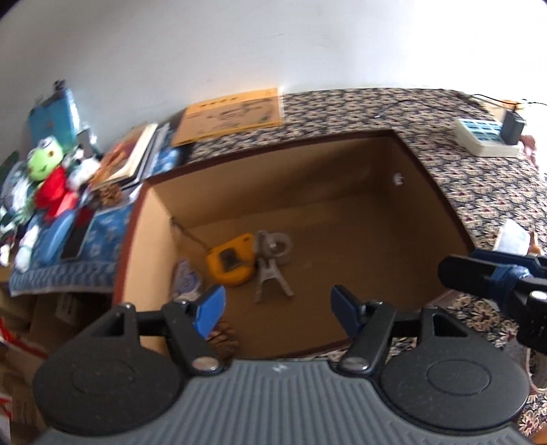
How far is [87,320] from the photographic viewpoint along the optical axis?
0.951m

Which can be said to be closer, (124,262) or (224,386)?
(224,386)

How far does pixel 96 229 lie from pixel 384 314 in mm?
558

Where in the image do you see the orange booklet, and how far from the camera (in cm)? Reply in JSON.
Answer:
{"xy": [232, 115], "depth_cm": 56.0}

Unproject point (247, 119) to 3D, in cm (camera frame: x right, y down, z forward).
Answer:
(-7.8, -24.1, 53.7)

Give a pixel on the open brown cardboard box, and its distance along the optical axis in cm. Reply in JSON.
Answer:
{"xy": [308, 178], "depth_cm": 33.7}

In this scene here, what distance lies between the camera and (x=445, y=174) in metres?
0.376

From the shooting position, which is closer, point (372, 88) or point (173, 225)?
point (173, 225)

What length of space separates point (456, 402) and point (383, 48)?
731mm

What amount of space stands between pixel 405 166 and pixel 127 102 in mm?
746

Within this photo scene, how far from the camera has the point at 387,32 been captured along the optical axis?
0.469 meters

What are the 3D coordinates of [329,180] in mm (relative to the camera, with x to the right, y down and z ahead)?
(66, -64, 345)

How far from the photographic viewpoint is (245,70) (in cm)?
56.9

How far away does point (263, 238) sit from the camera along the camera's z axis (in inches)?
11.92

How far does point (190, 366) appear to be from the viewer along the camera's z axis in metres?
0.057

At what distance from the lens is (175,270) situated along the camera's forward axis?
327 millimetres

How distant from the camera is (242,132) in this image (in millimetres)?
523

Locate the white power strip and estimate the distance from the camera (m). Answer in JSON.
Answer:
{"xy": [485, 140], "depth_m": 0.373}

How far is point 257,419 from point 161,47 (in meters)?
0.737

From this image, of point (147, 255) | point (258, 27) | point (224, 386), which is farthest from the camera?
point (258, 27)
